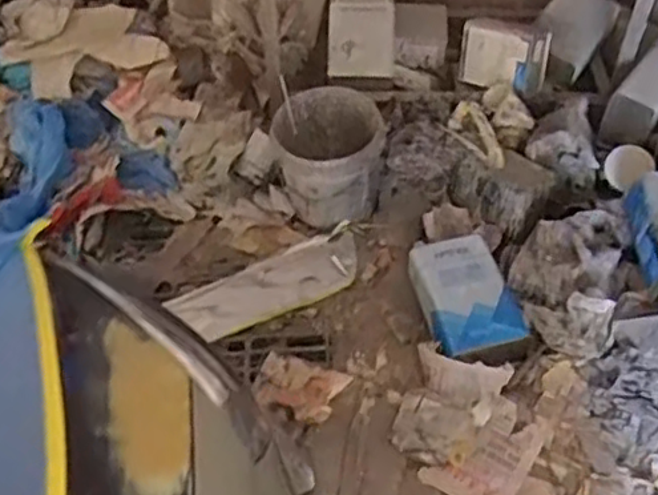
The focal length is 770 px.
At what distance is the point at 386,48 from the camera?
205.7cm

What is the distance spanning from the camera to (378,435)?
160.3cm

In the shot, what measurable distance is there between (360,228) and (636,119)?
2.363ft

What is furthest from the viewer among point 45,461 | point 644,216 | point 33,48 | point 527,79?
point 33,48

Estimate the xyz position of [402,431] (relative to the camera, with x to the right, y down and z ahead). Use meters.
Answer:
(0.150, 0.378, 1.591)

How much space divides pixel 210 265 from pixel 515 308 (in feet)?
2.42

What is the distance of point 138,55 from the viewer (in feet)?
7.13

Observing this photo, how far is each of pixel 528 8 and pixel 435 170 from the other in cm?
87.1

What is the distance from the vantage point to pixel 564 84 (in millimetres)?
2082

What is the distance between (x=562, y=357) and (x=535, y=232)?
28.0 cm

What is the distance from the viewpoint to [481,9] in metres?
2.46

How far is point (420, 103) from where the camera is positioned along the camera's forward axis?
2.06 m

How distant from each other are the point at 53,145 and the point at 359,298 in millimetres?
919

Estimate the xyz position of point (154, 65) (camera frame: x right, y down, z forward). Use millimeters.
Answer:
(-492, -513, 2189)

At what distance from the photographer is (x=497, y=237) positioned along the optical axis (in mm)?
1793

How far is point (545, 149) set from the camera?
1839mm

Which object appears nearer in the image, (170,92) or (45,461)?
(45,461)

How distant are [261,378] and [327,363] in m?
0.15

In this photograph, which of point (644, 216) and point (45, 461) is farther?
point (644, 216)

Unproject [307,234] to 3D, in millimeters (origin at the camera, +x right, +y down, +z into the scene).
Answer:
(-55, -32, 1987)

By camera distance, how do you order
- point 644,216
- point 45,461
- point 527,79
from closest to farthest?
point 45,461 < point 644,216 < point 527,79

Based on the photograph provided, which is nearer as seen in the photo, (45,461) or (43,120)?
(45,461)

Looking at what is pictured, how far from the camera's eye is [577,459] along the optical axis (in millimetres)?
1530
